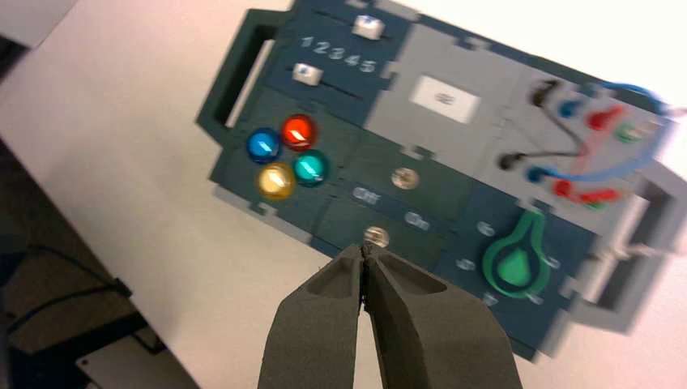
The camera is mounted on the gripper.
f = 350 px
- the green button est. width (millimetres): 28
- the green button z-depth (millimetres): 289
